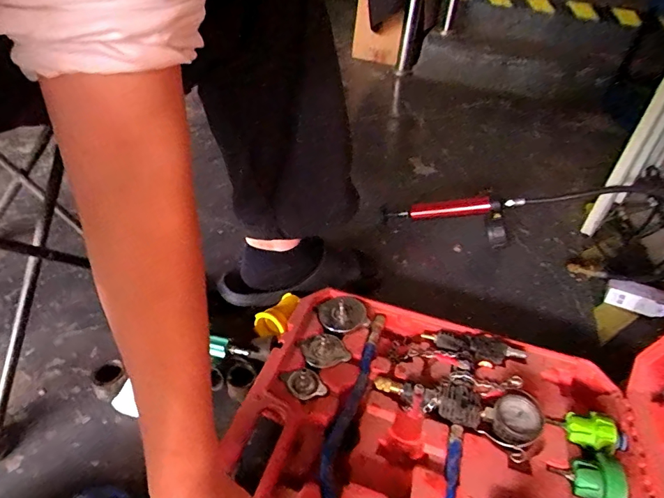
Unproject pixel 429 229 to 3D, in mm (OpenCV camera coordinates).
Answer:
(207, -42, 925)

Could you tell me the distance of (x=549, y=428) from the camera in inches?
20.90

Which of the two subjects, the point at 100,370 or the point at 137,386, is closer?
the point at 137,386

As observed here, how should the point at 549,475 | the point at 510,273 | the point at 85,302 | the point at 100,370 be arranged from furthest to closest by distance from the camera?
the point at 510,273
the point at 85,302
the point at 100,370
the point at 549,475

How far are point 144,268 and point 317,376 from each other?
31.3cm

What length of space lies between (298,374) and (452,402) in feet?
0.64

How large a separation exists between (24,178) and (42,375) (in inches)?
11.43

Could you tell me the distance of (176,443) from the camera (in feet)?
1.04

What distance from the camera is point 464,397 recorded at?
547 mm

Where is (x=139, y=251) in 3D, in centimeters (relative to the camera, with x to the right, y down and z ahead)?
(-13.3, 0.2, 30.2)

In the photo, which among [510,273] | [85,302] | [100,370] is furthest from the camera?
[510,273]

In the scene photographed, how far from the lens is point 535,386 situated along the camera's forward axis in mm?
577

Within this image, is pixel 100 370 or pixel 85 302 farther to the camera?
pixel 85 302

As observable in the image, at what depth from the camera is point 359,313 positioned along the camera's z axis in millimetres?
646

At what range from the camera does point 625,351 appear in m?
0.72

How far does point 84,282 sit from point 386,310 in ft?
1.66

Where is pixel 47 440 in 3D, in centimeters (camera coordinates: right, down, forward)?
(-33.2, 22.3, 50.8)

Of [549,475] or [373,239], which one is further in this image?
[373,239]

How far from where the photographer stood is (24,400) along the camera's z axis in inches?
21.34

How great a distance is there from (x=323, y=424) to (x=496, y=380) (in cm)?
23.4

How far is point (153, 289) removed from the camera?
30.6 cm

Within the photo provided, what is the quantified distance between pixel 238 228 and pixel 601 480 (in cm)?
53.0

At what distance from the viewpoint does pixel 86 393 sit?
556 mm
